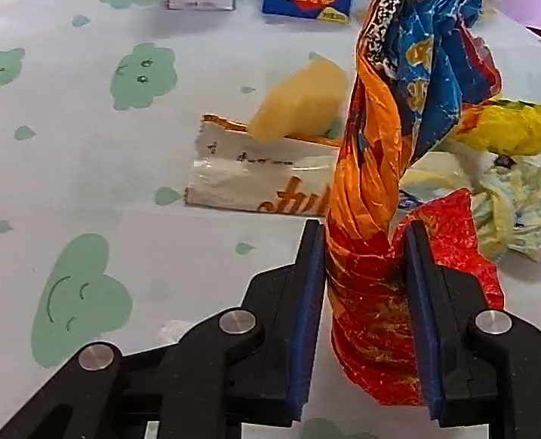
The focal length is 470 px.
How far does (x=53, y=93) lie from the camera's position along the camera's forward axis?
270 millimetres

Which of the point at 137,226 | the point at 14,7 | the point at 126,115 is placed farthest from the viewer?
the point at 14,7

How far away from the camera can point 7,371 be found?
0.566ft

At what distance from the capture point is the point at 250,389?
7.2cm

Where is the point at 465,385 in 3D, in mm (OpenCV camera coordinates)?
(29, 28, 67)

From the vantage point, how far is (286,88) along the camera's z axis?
22.0 cm

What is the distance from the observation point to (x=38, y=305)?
194mm

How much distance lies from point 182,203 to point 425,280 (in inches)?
6.35

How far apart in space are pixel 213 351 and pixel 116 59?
27.1cm

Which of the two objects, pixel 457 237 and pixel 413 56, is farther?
pixel 457 237

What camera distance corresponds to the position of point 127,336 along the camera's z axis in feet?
0.627

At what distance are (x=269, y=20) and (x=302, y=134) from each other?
0.146 m

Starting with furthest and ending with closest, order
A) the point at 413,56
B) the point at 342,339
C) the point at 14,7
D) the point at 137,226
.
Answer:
the point at 14,7 > the point at 137,226 > the point at 342,339 > the point at 413,56

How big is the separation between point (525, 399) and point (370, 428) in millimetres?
125

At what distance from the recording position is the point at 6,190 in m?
0.225

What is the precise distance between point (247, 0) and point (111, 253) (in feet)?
0.808

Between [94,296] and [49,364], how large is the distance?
0.039 meters

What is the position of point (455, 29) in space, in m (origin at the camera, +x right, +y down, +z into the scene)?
(0.046, -0.048, 0.105)

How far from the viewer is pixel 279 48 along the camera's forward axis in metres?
0.314

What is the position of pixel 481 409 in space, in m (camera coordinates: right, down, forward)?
(0.032, 0.032, 0.066)

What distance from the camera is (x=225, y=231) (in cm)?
22.7

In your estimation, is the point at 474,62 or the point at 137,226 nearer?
the point at 474,62

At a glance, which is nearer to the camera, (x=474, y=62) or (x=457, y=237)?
(x=474, y=62)
